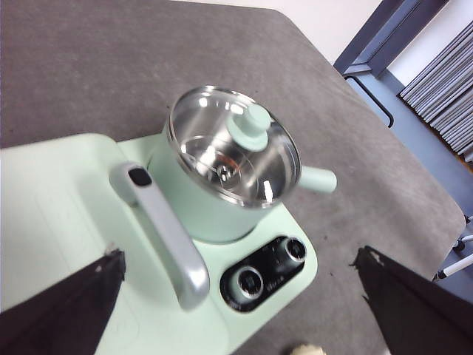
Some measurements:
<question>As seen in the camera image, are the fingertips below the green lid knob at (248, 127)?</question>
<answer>Yes</answer>
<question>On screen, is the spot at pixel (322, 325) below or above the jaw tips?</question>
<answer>Below</answer>
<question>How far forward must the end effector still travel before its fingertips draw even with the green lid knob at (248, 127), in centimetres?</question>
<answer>About 22.7 centimetres</answer>
